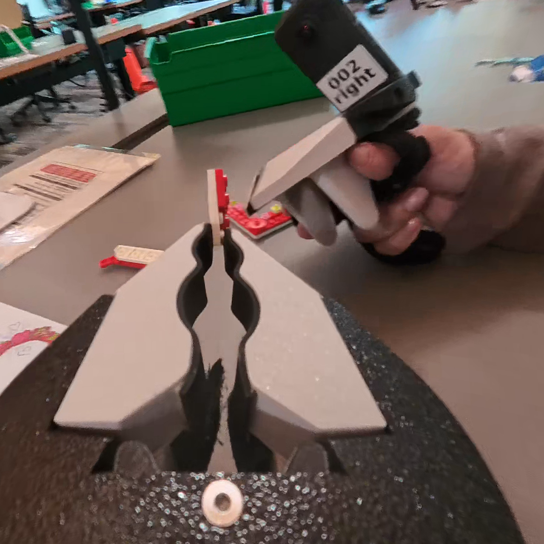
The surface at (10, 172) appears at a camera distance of 0.460 m.
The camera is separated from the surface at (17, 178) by 0.436 m.
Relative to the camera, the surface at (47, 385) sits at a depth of 0.064 m.
